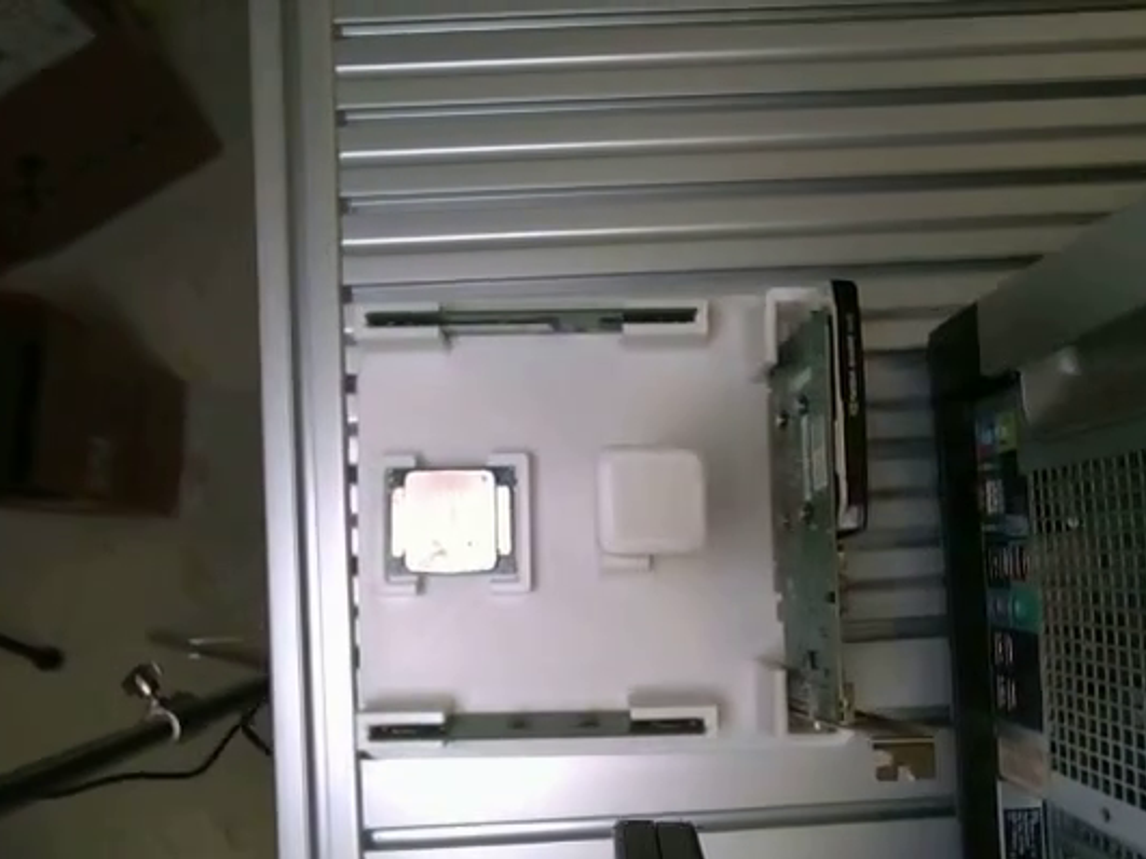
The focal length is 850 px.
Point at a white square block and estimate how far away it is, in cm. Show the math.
Location: (652, 503)
Edge pixels: (598, 507), (704, 507)
Size in pixels = 704 - 598 = 106 px
True size ≈ 2.8 cm
Distance from the camera = focal length * true size / size in pixels = 850 * 2.8 / 106 = 22.5 cm
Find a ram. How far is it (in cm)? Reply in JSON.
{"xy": [573, 726], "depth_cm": 34.9}
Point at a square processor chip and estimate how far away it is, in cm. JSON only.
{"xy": [447, 525], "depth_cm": 35.1}
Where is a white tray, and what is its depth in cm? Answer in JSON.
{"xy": [553, 626], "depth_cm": 36.2}
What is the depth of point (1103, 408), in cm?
27.1
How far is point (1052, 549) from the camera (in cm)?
30.4
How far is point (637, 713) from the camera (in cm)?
34.3
